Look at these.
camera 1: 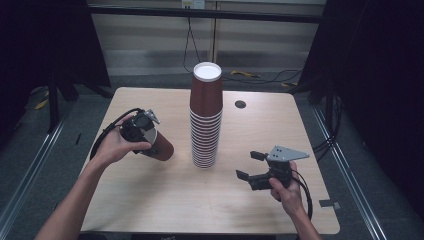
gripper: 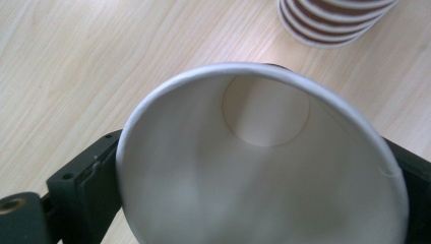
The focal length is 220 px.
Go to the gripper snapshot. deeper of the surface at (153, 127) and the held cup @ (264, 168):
The held cup @ (264, 168)
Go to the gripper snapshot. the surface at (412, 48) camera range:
190mm
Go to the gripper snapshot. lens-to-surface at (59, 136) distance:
211mm
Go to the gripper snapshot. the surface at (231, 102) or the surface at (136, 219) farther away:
The surface at (231, 102)
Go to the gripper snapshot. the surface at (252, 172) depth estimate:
127mm
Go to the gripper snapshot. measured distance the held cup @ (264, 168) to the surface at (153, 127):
76mm
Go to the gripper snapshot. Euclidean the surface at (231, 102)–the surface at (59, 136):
174mm
